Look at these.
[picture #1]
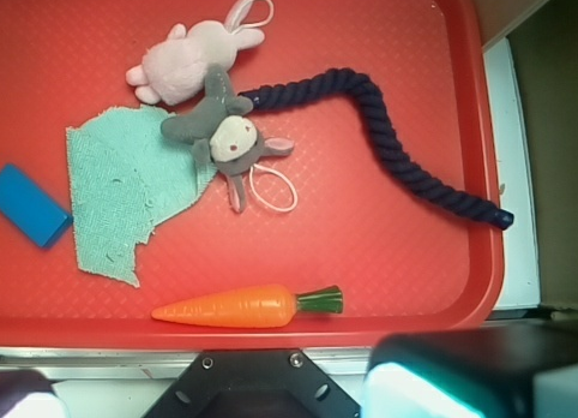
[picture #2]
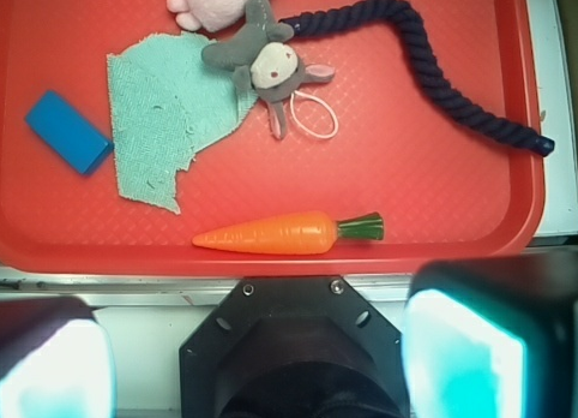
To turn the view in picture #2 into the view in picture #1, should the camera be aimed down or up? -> up
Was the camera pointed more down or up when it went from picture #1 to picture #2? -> down
